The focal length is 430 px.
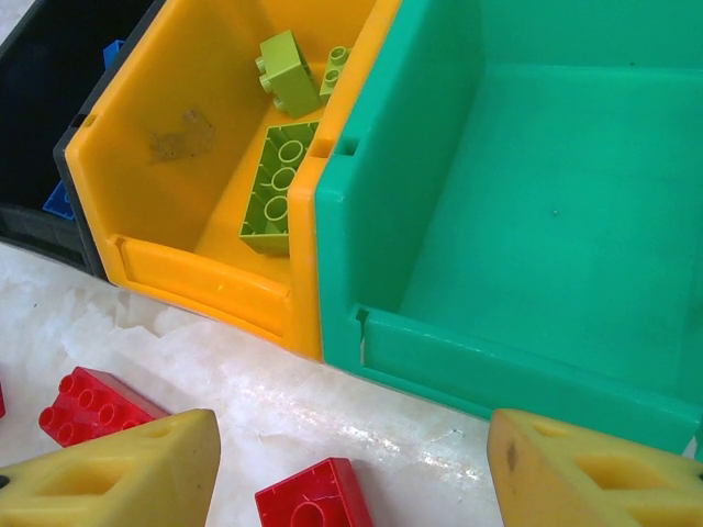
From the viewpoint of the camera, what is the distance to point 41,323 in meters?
0.26

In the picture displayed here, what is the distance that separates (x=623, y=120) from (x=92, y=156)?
0.736 ft

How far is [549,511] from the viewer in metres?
0.07

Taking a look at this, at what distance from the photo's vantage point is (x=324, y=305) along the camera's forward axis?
5.47 inches

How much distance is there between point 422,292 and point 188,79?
15.1 cm

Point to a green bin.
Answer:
[548,209]

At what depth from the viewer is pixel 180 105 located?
207 millimetres

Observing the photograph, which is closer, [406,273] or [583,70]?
[406,273]

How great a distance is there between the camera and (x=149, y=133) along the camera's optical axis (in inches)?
7.72

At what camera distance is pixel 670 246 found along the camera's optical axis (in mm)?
158

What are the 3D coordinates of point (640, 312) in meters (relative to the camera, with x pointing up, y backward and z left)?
(-0.016, -0.152, -0.103)

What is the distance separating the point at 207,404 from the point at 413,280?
0.11 m

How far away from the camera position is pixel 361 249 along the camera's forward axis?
0.437ft

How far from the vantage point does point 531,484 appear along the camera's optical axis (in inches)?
2.91

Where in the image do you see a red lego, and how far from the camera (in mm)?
(319, 501), 147 mm

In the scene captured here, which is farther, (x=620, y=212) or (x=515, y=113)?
(x=515, y=113)

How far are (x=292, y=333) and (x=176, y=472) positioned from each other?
0.273 ft

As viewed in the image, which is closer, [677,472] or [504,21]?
[677,472]

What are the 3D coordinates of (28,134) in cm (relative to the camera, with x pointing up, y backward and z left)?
(8.1, -25.9, 19.6)
